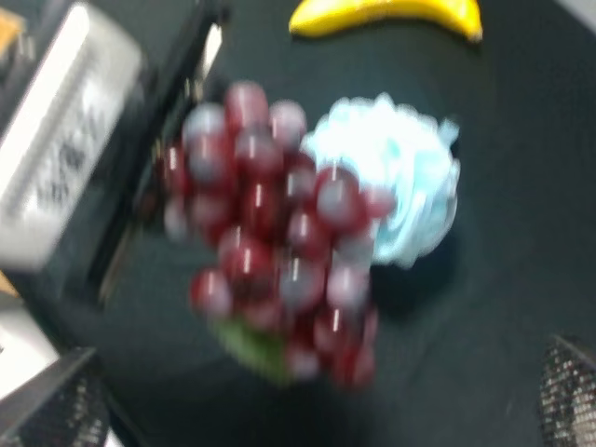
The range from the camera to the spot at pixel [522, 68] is 58.3 cm.
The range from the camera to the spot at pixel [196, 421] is 46.7 cm.
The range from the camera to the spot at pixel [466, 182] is 53.9 cm.
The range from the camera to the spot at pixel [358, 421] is 46.6 cm.
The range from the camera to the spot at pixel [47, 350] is 48.8 cm.
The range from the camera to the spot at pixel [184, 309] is 49.8 cm.
